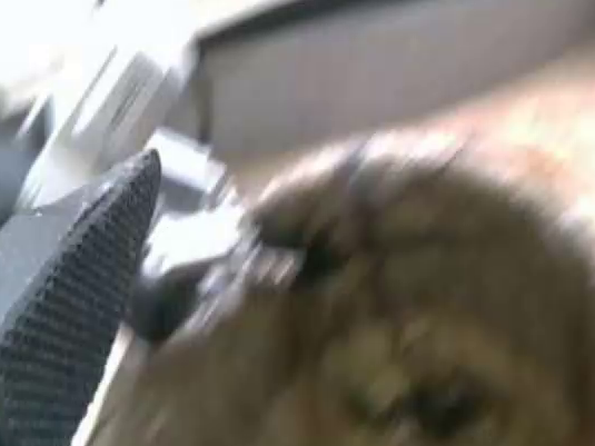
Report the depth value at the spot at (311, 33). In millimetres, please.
863
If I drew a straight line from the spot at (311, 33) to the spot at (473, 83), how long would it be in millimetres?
352
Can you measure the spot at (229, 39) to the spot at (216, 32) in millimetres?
23
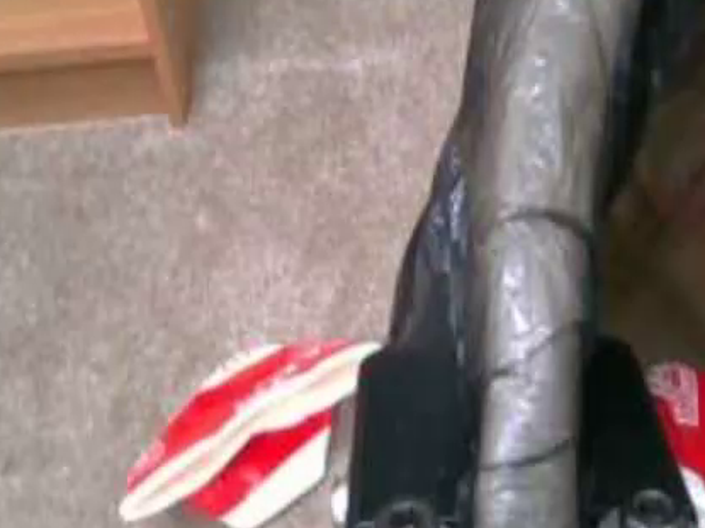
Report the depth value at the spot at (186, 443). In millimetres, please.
517
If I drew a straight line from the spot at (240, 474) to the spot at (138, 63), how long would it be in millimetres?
302
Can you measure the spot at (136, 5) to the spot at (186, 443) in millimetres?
319
